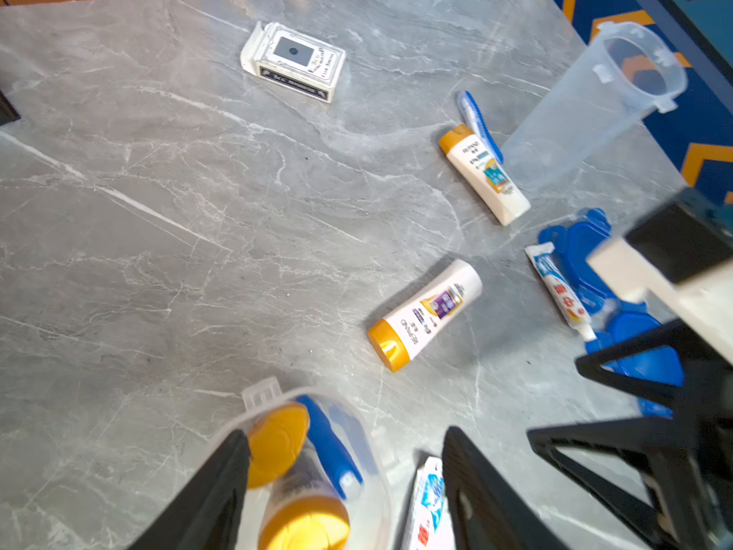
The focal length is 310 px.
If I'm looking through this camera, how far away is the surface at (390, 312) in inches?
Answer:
Depth: 11.0 inches.
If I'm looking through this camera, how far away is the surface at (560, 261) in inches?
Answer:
Depth: 14.2 inches.
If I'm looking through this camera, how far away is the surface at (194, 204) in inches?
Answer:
Depth: 11.1 inches.
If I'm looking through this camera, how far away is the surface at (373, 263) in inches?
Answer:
Depth: 12.2 inches.
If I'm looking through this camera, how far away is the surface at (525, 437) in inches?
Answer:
Depth: 11.7 inches.
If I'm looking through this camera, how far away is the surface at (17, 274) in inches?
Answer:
Depth: 9.1 inches.
